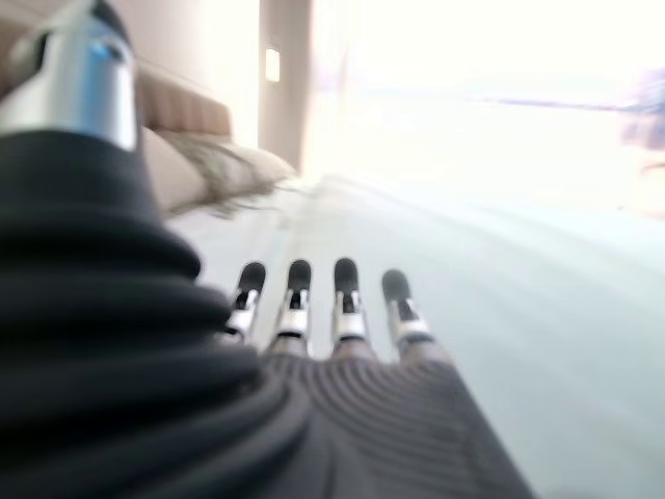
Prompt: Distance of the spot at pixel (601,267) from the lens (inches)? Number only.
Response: 12.9

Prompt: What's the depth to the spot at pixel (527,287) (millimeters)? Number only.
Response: 311

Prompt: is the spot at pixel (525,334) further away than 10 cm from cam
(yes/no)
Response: yes

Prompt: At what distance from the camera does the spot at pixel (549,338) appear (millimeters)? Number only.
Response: 256

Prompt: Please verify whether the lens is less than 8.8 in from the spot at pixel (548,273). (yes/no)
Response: no

